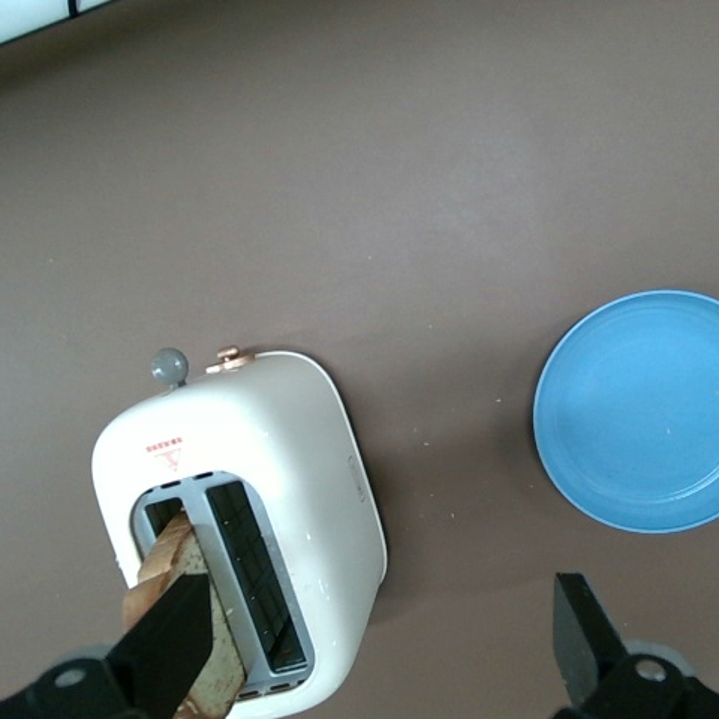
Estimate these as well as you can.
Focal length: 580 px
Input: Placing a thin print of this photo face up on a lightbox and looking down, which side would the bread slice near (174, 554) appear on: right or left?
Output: Left
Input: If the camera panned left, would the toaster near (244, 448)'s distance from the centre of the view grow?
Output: No
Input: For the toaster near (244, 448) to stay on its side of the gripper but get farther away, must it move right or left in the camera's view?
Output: Left
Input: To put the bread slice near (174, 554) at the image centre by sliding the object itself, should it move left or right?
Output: Right
